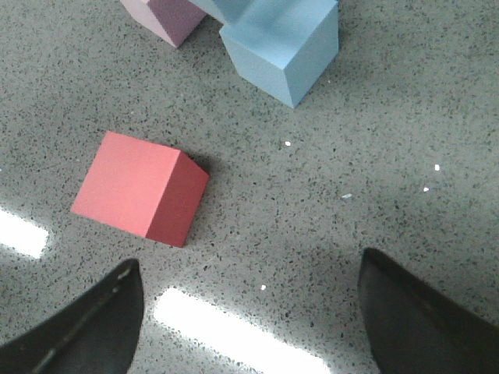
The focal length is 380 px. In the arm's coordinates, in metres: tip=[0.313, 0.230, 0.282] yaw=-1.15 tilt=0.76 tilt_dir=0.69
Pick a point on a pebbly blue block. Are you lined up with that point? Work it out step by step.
Pebbly blue block: at (281, 44)
Going straight down, the gripper lands at: (317, 305)
Gap right in the image ≈ -0.002 m
Gap up in the image ≈ 0.163 m
Image right, in the arm's axes = (cos(yaw), sin(yaw)) = (cos(-1.15), sin(-1.15)) = (0.408, -0.913)
Image up, in the arm's axes = (-sin(yaw), cos(yaw)) = (0.913, 0.408)
Move = gap right × image right + gap up × image up = -0.002 × (0.408, -0.913) + 0.163 × (0.913, 0.408) = (0.148, 0.068) m
New position = tip + move = (0.313, 0.230) + (0.148, 0.068) = (0.461, 0.298) m
Distance to move = √(0.148² + 0.068²) = 0.163 m
Lined up (within 0.02 m)? 0.163 ≥ 0.02, so no
